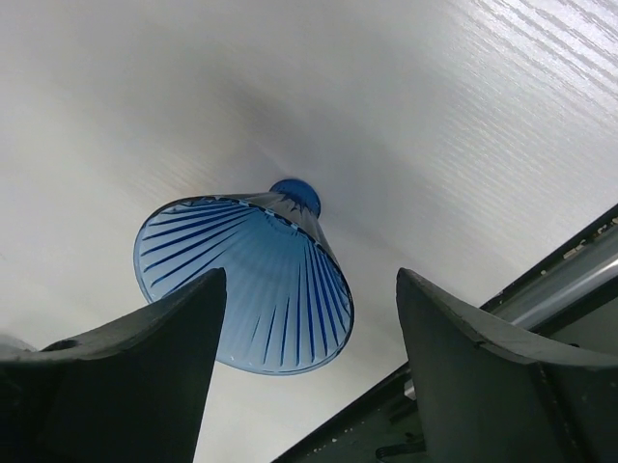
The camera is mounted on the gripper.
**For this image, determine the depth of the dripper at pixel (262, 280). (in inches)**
Around 7.5 in

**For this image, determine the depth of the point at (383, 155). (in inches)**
Around 7.3 in

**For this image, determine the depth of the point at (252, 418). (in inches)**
Around 14.0 in

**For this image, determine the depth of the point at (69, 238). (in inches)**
Around 11.3 in

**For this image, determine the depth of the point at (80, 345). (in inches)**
Around 3.0 in

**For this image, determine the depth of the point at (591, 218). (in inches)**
Around 7.0 in

